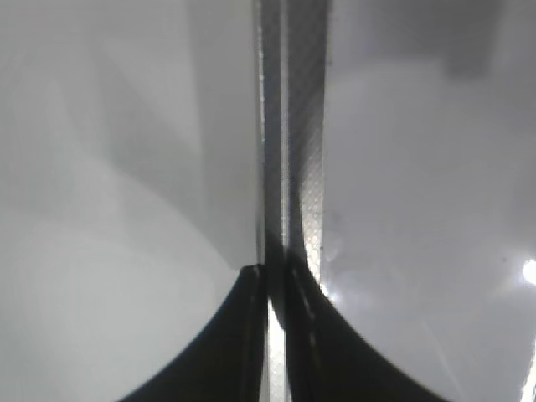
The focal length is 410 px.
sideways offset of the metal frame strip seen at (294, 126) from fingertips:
right 0.4 centimetres
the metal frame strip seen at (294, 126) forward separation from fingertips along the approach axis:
1.2 centimetres
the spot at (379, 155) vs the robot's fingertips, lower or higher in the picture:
higher
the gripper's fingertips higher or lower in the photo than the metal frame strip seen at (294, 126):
lower
